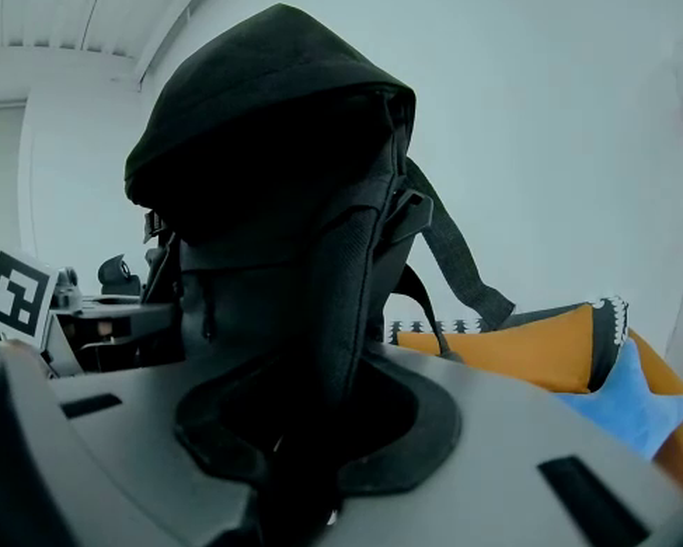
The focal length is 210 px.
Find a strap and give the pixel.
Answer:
(456, 262)

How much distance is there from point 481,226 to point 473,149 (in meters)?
0.201

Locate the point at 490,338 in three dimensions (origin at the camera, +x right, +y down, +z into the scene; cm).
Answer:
(35.7, 16.6, 46.1)

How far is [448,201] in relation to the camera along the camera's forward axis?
51.3 cm

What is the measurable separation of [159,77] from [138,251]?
1.363 meters

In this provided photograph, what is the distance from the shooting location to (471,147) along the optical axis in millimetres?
439

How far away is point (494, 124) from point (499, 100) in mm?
68

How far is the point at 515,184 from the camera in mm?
426

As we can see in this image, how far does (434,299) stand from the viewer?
2.041 ft

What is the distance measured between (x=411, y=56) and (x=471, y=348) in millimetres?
784

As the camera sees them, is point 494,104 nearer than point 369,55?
Yes

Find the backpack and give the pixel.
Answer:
(283, 194)

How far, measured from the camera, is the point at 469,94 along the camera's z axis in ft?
1.263

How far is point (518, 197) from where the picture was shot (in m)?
0.433

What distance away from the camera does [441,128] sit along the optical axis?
0.450 metres

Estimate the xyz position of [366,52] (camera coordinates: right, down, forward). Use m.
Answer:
(0.093, -0.649, 0.427)

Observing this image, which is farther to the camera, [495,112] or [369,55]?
[369,55]

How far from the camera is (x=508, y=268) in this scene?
502 millimetres
